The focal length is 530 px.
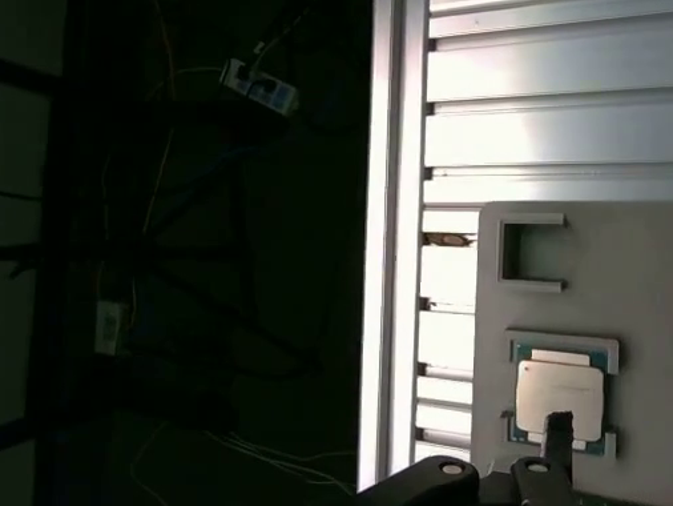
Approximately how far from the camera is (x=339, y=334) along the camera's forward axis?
117.1 centimetres

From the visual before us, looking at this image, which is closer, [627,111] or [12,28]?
[627,111]

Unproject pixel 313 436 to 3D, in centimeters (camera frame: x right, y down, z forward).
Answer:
(-5.1, 41.0, 119.4)

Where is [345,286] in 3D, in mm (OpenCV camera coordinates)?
(20, 74, 1168)

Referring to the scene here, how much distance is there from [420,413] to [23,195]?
155.6 centimetres

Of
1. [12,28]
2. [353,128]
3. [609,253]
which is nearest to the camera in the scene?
[609,253]

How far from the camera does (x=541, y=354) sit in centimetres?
25.5

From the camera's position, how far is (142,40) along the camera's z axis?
4.601ft

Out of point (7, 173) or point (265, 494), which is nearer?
point (265, 494)

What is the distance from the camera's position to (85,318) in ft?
4.753

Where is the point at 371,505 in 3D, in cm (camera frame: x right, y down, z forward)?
(0.7, 4.7, 10.0)

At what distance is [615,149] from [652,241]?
5.0 cm

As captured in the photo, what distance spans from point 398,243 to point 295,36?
41.88 inches

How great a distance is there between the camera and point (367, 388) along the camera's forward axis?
11.61 inches

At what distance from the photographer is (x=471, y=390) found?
0.283 metres

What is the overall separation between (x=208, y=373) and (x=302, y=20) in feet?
2.864

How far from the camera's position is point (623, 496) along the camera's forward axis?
247 mm

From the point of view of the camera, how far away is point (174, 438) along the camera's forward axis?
1.348 m

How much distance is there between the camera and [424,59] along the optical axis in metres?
0.294

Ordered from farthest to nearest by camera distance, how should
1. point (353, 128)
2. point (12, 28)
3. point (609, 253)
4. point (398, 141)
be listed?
point (12, 28) > point (353, 128) > point (398, 141) > point (609, 253)

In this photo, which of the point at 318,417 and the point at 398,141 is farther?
the point at 318,417

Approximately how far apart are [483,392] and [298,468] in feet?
3.386

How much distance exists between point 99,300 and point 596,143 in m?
1.409
